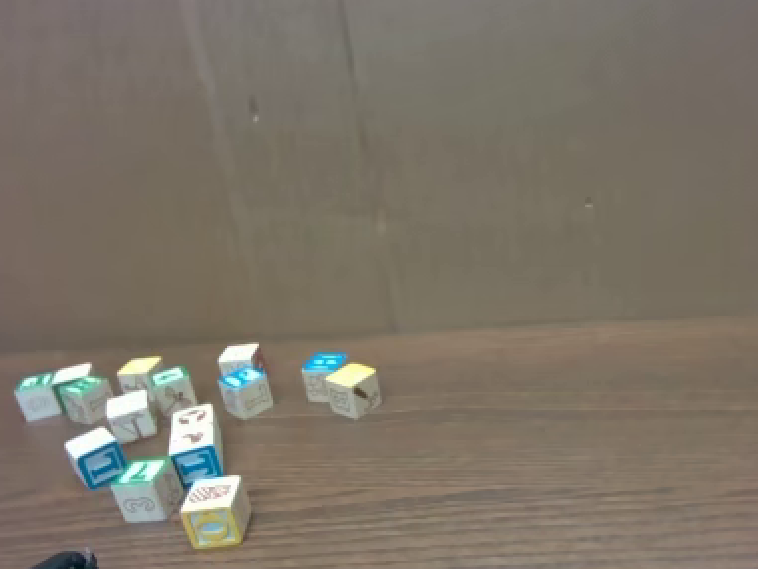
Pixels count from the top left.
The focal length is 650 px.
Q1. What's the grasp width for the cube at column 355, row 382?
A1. 3.8 centimeters

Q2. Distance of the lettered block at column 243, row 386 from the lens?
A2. 52.2 centimeters

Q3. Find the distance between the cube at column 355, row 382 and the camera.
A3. 50.1 centimeters

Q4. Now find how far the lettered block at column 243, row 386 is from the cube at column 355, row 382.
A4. 9.6 centimeters

